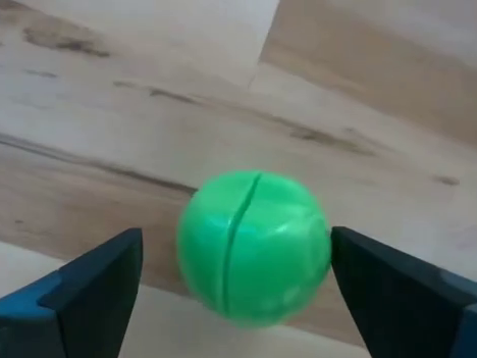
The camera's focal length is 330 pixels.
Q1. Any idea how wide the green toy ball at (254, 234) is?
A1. 4.7 centimetres.

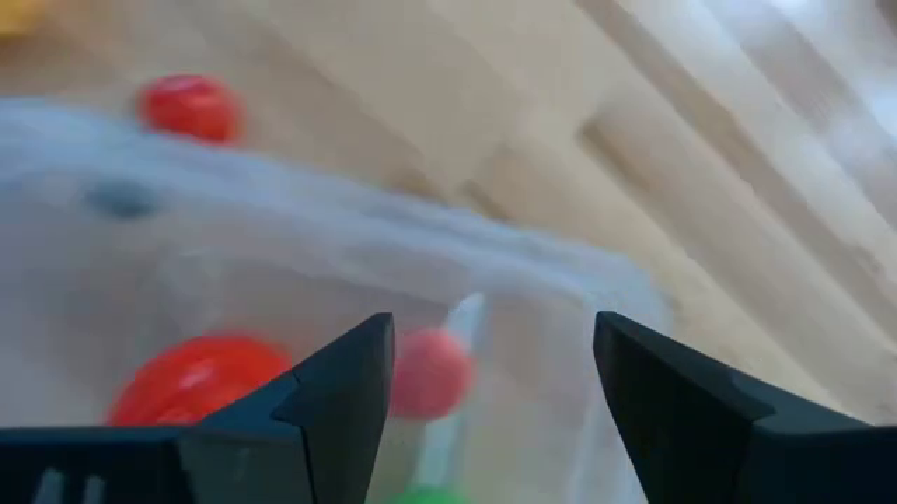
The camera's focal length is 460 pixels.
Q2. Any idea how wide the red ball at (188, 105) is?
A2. 1.9 centimetres.

